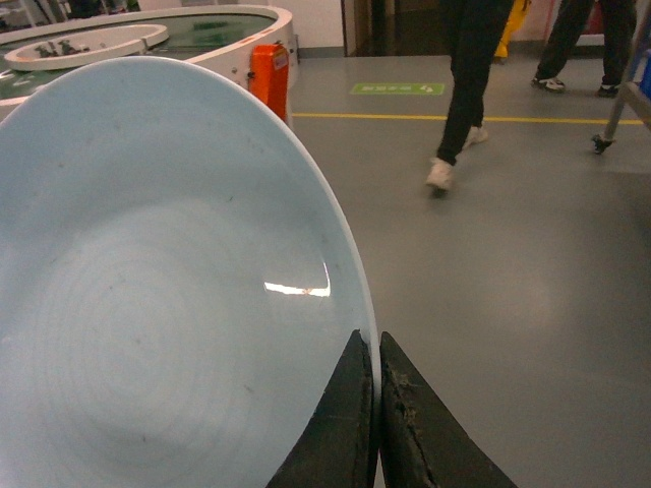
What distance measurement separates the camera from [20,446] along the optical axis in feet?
0.45

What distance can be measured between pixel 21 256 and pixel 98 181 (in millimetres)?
41

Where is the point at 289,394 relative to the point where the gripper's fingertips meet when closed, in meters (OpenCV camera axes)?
(-0.021, 0.017, 0.011)

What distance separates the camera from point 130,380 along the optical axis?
0.13 meters

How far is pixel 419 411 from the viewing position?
0.07 m

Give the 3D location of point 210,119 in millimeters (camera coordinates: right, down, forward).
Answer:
(-36, -39, 119)

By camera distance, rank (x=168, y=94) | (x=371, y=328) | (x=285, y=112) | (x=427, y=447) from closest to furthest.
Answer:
1. (x=427, y=447)
2. (x=371, y=328)
3. (x=168, y=94)
4. (x=285, y=112)

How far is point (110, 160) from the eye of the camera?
140 millimetres

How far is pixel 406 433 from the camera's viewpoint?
0.229ft

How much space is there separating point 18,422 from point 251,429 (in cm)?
8.8

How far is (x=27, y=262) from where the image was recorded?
149 mm

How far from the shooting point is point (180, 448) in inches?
4.76

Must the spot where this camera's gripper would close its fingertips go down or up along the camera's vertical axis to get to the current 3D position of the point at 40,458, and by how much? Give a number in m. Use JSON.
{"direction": "down", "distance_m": 0.045}

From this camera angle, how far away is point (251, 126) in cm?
11.0

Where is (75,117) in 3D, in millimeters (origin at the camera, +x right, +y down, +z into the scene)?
(-85, -45, 135)

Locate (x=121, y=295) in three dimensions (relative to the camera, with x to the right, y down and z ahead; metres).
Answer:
(-0.071, 0.015, 0.137)

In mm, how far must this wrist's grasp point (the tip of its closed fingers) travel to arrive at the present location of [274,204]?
47

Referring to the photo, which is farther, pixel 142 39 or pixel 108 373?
pixel 142 39

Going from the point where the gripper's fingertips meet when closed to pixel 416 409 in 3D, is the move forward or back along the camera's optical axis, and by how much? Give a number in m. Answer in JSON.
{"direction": "back", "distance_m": 0.029}

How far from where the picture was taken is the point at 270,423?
113 mm

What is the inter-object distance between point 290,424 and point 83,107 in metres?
0.12

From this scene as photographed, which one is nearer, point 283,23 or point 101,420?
point 101,420

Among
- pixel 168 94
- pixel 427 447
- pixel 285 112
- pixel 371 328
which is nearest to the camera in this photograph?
pixel 427 447

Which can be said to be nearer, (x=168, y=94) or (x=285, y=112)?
(x=168, y=94)

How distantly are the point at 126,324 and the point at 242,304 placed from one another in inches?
1.75

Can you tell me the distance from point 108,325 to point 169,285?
0.092 ft

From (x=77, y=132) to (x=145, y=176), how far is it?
0.091 feet
